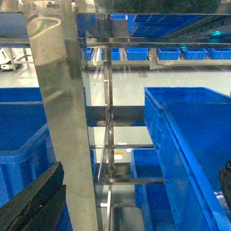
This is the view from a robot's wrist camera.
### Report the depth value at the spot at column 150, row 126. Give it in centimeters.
79.6

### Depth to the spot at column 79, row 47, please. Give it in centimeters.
15.4

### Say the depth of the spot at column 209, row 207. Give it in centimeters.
22.4

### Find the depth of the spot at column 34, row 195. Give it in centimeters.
7.4

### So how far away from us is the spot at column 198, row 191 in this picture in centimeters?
26.3

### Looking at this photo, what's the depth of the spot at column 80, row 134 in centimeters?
19.0

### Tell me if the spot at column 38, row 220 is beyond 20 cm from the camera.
no

